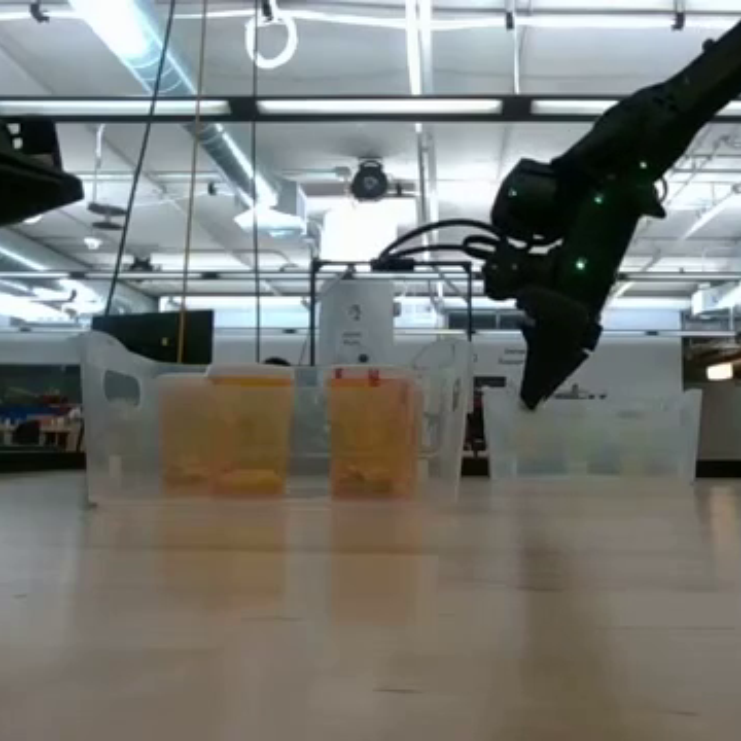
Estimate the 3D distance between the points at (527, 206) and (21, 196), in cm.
41.6
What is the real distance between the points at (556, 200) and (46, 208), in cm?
41.8
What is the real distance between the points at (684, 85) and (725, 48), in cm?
3.9
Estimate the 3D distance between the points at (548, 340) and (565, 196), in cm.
13.8
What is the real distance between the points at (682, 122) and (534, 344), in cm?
22.3
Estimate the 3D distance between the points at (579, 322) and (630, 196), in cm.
14.2
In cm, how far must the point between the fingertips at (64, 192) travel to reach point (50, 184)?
1.0
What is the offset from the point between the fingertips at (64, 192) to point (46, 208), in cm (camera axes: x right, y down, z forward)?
-0.9, 0.9, -0.1
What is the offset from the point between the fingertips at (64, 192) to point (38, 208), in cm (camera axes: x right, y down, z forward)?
-1.0, 1.0, -0.6
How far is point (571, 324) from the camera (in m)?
0.516
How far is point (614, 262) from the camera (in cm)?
57.9
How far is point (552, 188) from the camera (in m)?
0.612
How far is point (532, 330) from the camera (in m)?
0.574
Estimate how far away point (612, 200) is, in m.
0.580
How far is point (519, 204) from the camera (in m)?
0.629
